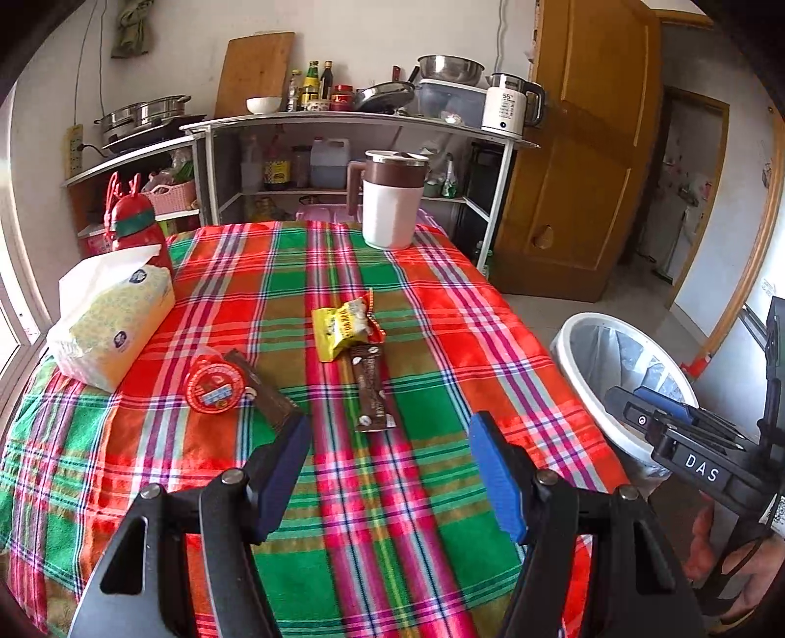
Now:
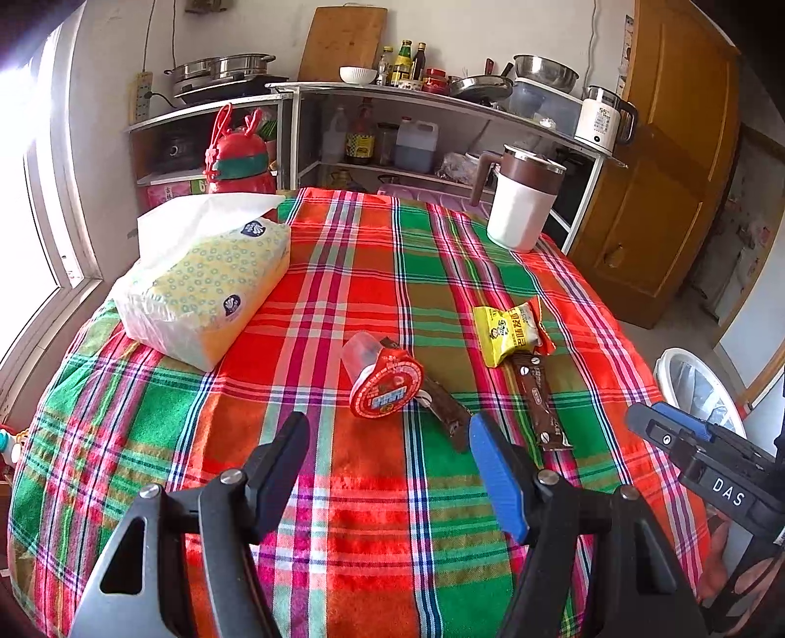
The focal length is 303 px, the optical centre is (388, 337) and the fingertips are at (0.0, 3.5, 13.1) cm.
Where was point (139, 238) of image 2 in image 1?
[60, 296]
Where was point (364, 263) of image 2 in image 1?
[235, 288]
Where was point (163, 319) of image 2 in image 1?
[76, 356]
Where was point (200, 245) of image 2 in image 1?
[100, 296]
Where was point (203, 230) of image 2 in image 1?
[101, 284]
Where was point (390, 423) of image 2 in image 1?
[229, 417]
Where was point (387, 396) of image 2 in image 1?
[215, 393]
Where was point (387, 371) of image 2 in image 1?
[203, 372]
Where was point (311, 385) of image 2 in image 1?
[176, 393]
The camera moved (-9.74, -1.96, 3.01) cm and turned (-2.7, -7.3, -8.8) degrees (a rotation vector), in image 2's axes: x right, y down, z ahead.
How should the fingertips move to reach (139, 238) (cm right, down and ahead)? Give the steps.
Match in image 1: (60, 296)
Lens distortion: too large to triangulate
Depth by eye ~ 15.5 cm
Right of the camera ~ -18.0 cm
Down from the camera ~ -7.2 cm
Offset = (right, down, depth) - fingertips = (-18.0, -7.2, 15.5) - (0.0, 3.5, 13.1) = (-18.0, -10.7, 2.4) cm
Is that point where the fingertips would close? no
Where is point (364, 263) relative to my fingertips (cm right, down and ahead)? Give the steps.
Match in image 1: (235, 288)
Lens distortion: too large to triangulate
Depth by eye ~ 29.4 cm
Right of the camera = (x - centre x) * depth / focal length = (364 - 388) * 29.4 / 303 = -2.3 cm
Down from the camera = (y - centre y) * depth / focal length = (263 - 337) * 29.4 / 303 = -7.2 cm
Offset = (right, down, depth) - fingertips = (-2.3, -7.2, 29.4) - (0.0, 3.5, 13.1) = (-2.3, -10.7, 16.3) cm
Is that point where the fingertips would close? no
